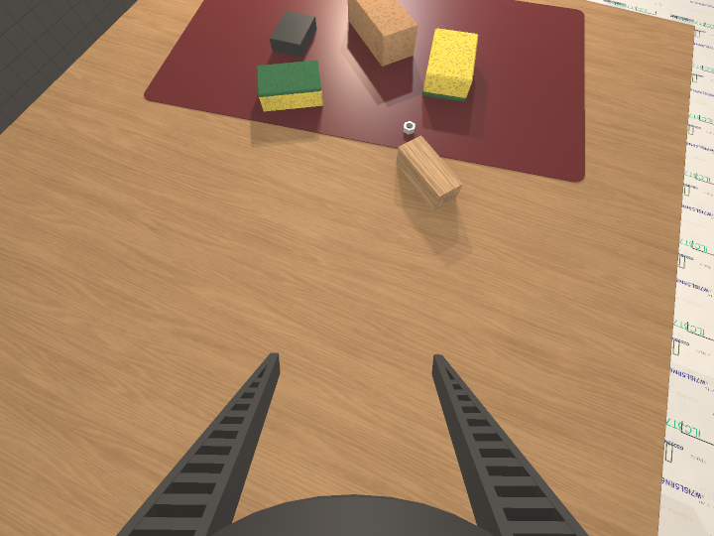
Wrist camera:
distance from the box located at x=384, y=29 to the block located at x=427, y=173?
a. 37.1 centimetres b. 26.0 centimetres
b
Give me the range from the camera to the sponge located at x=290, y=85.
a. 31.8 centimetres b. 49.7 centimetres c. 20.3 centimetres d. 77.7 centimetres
b
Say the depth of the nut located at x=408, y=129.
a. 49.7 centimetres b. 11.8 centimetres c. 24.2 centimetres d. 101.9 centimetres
a
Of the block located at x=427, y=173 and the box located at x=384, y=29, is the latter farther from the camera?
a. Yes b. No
a
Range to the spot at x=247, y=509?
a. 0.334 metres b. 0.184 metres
a
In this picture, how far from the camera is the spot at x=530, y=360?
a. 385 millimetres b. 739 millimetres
a
